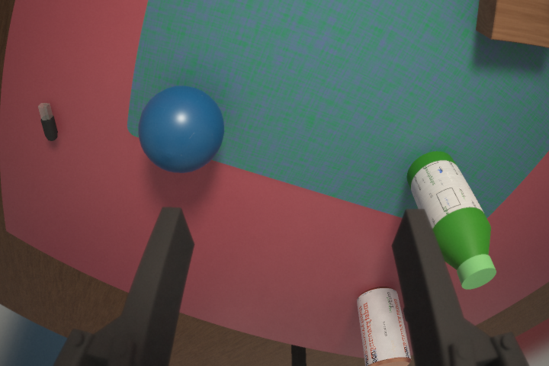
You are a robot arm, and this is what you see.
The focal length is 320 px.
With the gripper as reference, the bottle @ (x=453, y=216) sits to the right.
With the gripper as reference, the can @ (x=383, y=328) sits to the right.
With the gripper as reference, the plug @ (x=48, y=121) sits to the left.
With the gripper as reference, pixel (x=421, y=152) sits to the right.
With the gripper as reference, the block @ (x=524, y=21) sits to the right.
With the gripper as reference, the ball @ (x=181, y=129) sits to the left.
